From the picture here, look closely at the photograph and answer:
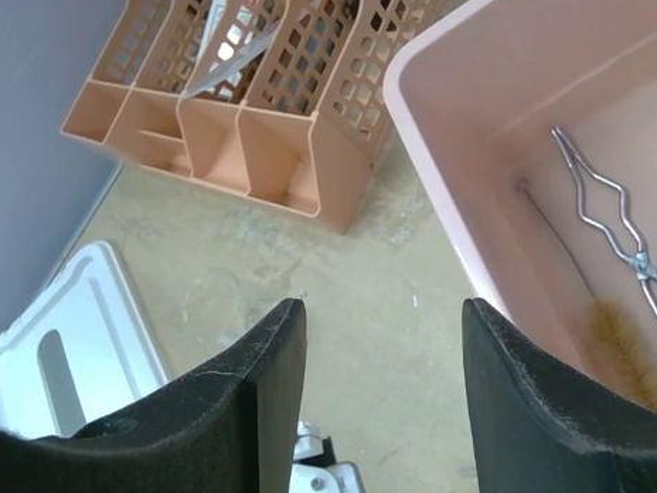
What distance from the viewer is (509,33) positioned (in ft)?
1.172

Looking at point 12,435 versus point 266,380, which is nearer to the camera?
point 12,435

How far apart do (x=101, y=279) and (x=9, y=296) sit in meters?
0.185

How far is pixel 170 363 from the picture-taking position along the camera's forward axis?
1.911 feet

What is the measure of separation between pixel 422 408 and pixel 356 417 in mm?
54

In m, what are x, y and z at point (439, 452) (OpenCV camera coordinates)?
(0.076, 0.141, 0.415)

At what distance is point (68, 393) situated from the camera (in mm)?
621

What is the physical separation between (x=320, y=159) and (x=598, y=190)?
0.670 ft

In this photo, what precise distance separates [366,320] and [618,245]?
0.640 feet

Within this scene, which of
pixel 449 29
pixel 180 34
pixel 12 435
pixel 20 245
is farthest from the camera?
pixel 20 245

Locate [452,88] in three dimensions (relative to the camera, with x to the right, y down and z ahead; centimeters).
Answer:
(7.7, -9.8, 37.7)

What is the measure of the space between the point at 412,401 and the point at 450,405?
30 millimetres

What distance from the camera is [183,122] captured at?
0.565m

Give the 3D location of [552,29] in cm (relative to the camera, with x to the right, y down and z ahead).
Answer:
(13.7, -13.2, 36.2)

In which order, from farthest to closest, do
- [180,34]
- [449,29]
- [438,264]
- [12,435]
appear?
1. [180,34]
2. [438,264]
3. [449,29]
4. [12,435]

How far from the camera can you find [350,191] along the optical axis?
1.687ft

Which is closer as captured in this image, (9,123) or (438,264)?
(438,264)

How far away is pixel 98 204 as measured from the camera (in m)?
0.755

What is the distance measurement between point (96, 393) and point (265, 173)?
26.4 cm

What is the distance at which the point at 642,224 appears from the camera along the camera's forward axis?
386mm

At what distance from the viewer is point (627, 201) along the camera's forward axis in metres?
0.395

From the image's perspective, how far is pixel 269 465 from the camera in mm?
104

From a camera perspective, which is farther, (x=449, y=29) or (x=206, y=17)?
(x=206, y=17)
